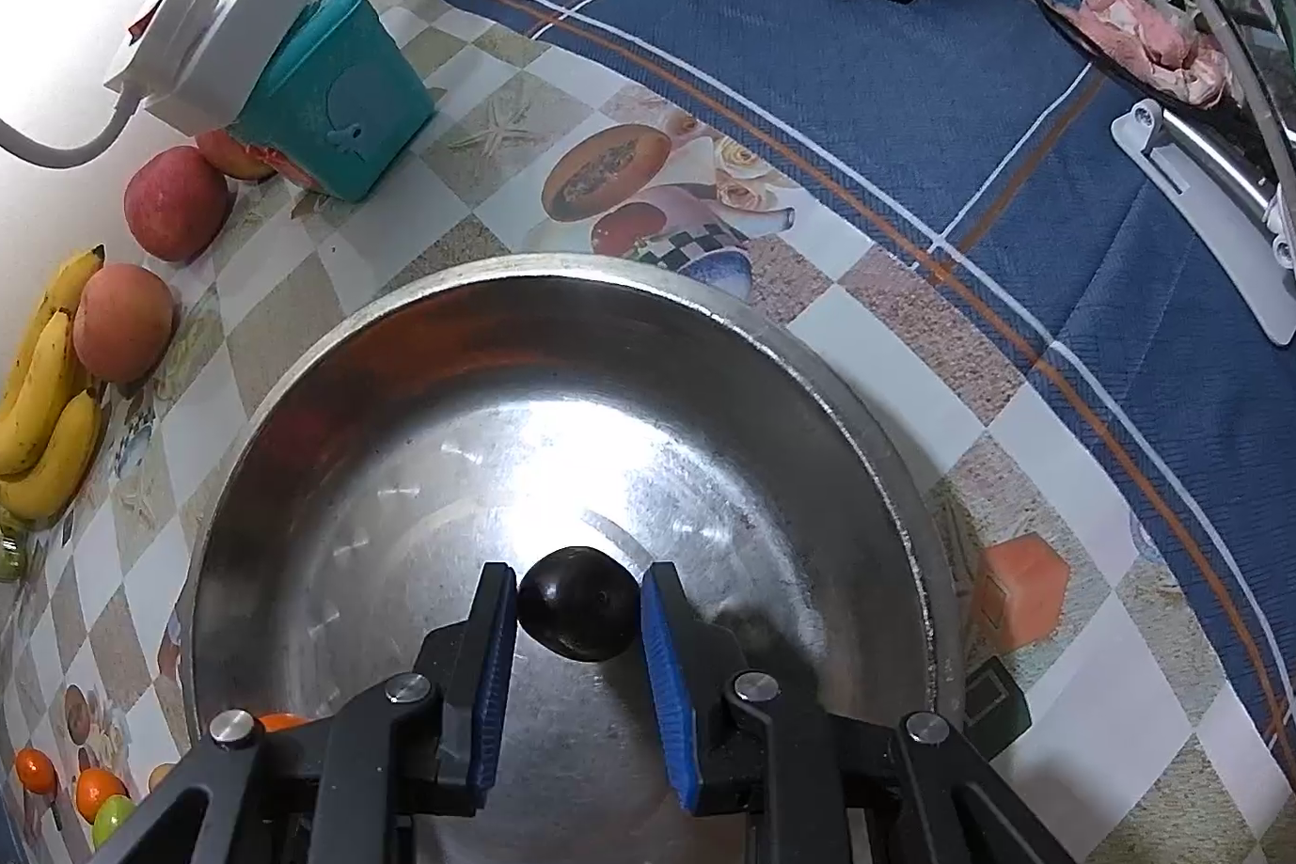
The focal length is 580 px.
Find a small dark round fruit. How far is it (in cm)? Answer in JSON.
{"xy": [576, 598], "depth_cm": 12.2}
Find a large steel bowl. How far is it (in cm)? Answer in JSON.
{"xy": [509, 407], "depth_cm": 17.8}
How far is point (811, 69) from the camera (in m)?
0.182
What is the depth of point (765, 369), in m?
0.127
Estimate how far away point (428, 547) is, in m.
0.178
